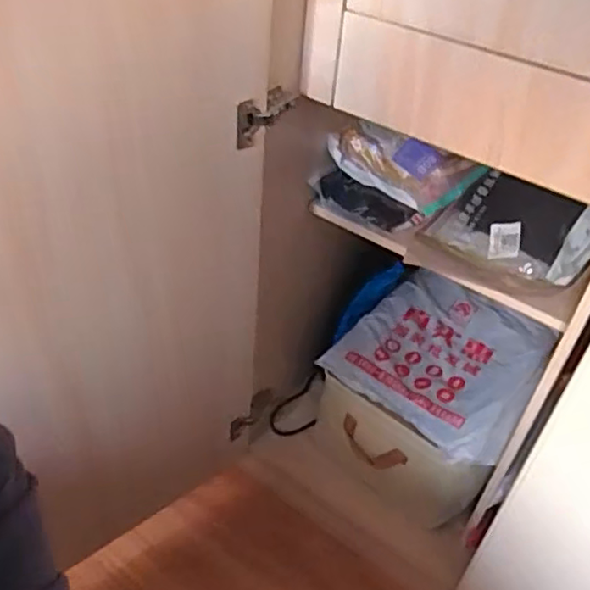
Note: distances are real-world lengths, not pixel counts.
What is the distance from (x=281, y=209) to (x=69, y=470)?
49.6cm

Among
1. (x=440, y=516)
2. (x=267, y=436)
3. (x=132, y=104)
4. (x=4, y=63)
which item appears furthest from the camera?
(x=267, y=436)

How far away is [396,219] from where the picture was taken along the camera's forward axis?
2.906 feet

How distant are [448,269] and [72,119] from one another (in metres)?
0.516

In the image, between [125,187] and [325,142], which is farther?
[325,142]

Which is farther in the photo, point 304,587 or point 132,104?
point 304,587

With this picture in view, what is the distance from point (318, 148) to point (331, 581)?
0.731 m

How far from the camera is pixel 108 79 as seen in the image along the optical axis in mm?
574

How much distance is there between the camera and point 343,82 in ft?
2.470

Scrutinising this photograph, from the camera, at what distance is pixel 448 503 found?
102.8 centimetres

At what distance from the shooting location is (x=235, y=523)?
1.139 m

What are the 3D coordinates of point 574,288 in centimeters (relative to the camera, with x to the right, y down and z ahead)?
(35.2, -0.8, 79.5)

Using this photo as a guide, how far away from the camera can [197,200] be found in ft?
2.443

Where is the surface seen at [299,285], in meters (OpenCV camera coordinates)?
(0.008, -0.018, 1.132)

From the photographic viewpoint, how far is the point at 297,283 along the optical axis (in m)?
1.129

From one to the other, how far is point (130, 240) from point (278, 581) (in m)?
0.684

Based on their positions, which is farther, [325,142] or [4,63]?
[325,142]

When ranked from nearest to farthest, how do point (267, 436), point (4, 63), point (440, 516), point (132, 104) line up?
point (4, 63)
point (132, 104)
point (440, 516)
point (267, 436)

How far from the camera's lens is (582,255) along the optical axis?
826 mm

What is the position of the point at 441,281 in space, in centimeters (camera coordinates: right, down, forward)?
(25.8, -2.3, 110.9)

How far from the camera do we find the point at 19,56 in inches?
21.24

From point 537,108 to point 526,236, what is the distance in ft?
0.869

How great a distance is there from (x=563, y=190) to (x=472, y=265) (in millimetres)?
211
